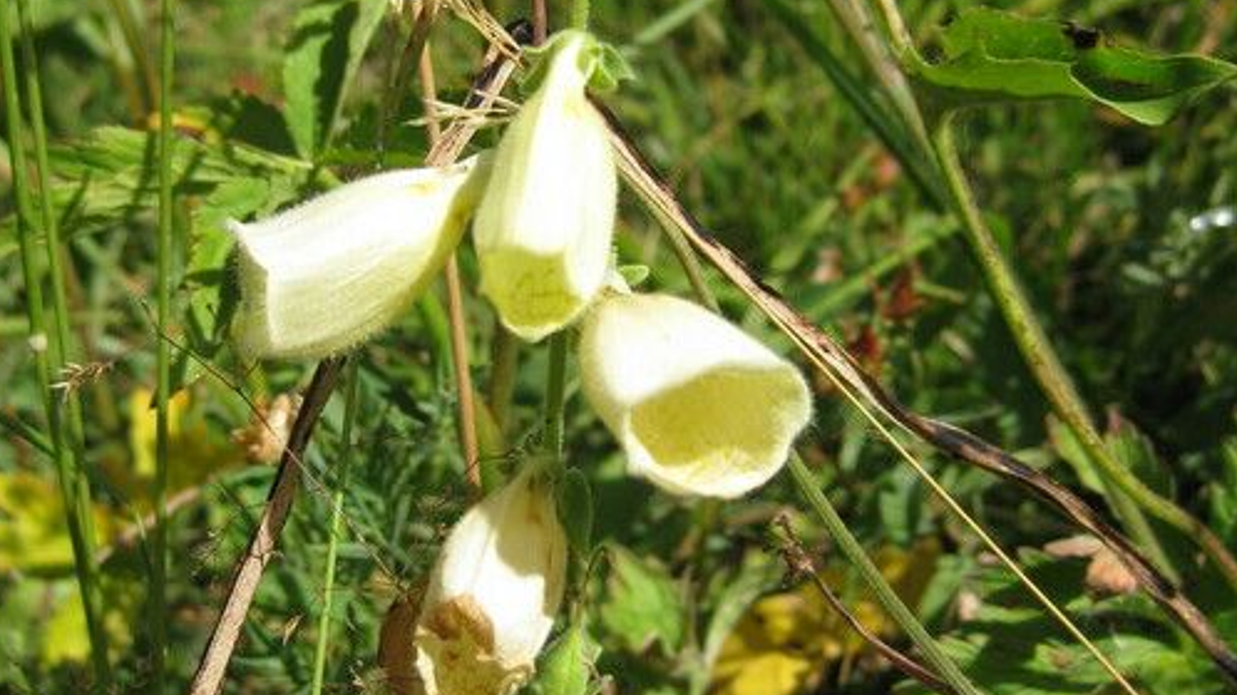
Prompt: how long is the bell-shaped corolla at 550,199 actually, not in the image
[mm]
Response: Approximately 34 mm

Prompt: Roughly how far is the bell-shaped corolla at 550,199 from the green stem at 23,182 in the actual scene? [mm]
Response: Approximately 95 mm

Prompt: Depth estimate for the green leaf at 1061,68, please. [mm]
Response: Approximately 317 mm

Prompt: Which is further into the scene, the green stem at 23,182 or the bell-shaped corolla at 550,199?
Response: The green stem

